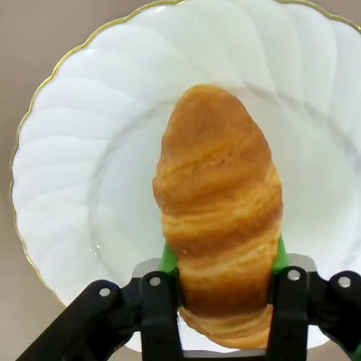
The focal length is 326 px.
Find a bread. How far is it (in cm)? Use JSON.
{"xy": [218, 199], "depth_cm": 11.3}
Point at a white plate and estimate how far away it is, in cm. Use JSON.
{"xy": [342, 152], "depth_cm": 14.2}
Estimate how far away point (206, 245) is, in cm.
10.7
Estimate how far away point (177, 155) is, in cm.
11.7
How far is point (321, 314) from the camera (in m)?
0.096
